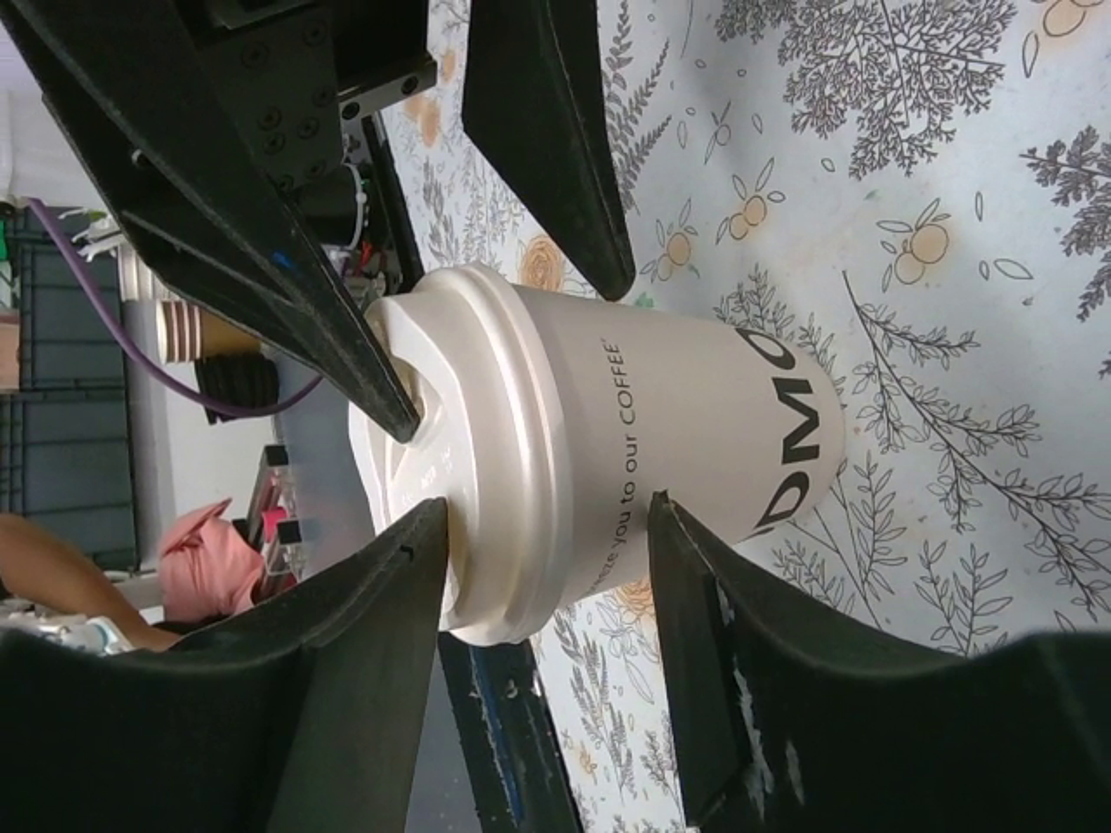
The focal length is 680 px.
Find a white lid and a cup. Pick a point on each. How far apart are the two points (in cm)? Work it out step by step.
White lid: pixel (488, 450), depth ≈ 12.6 cm
Cup: pixel (565, 406), depth ≈ 13.3 cm
Gap across the image ≈ 1.6 cm
Depth gap = 13.3 - 12.6 = 0.7 cm
Total distance = √(gap across the image² + depth gap²) = √(1.6² + 0.7²) = 1.7 cm
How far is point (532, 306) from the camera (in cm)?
14.4
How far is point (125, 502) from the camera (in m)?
2.179
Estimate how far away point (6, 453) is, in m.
2.101
